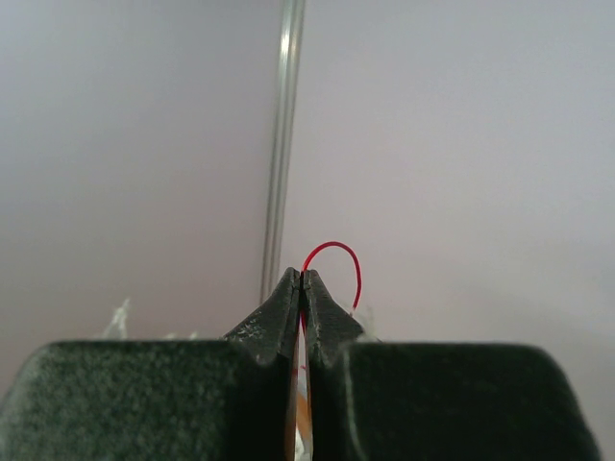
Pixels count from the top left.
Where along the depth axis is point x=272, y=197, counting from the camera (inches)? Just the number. 36.5
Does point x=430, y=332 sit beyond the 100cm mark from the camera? nope
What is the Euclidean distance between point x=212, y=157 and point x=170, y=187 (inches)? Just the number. 4.4
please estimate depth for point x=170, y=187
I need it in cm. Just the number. 78.1
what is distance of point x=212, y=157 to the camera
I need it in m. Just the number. 0.813
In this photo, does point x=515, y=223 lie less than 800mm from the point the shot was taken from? yep
